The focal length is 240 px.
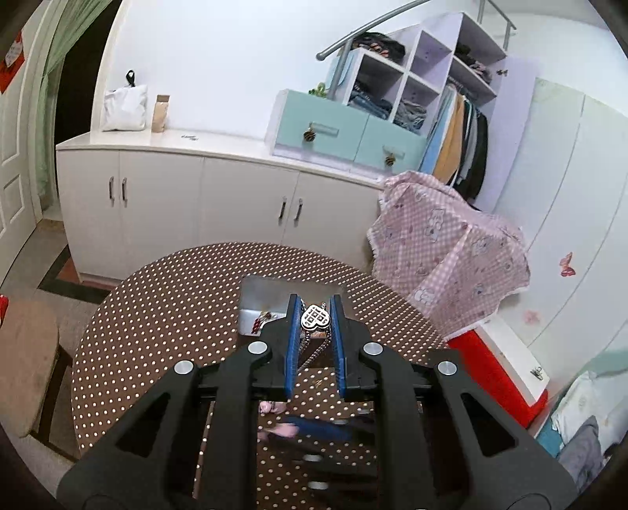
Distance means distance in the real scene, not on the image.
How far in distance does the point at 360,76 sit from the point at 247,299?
4.273 feet

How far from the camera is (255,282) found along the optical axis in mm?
297

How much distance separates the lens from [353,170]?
42.00 inches

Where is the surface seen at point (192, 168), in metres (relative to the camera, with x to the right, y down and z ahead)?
(-0.450, -0.271, 0.783)

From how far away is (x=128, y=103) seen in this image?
0.780 meters

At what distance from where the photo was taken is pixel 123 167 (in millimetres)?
682

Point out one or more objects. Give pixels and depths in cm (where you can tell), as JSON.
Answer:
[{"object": "pink checked cloth", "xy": [446, 251], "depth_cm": 76.3}, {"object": "stool", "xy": [23, 365]}, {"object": "silver heart pendant", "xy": [314, 318], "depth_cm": 12.2}, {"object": "round table", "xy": [156, 332], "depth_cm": 23.8}]

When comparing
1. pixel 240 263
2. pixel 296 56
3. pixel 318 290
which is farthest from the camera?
pixel 296 56

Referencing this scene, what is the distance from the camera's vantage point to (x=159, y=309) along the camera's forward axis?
0.879ft

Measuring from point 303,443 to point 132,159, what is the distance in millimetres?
985

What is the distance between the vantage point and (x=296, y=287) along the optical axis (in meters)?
0.313

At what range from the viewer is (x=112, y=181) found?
690 millimetres

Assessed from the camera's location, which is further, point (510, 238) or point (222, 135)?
point (222, 135)

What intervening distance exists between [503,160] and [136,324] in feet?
5.415

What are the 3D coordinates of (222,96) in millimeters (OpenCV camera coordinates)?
(-471, -743, 1012)

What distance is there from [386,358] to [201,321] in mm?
279

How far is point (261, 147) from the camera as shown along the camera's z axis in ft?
3.410

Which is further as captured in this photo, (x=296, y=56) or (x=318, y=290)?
(x=296, y=56)
